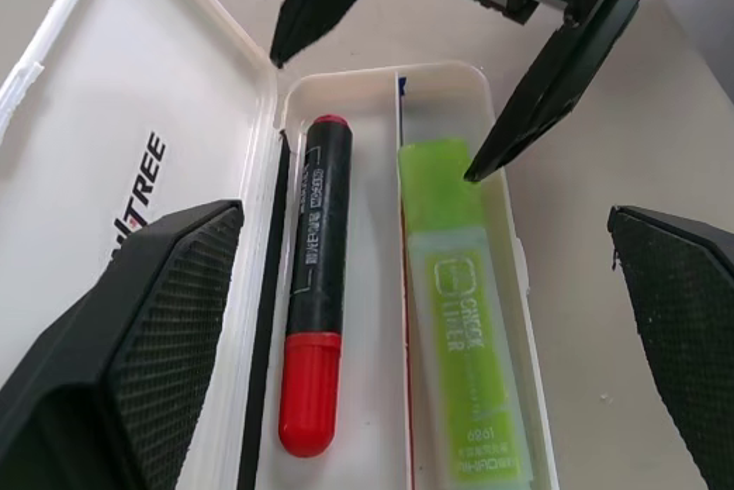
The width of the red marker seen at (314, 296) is 1.7 cm.
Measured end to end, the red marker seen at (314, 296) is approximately 12.4 cm.
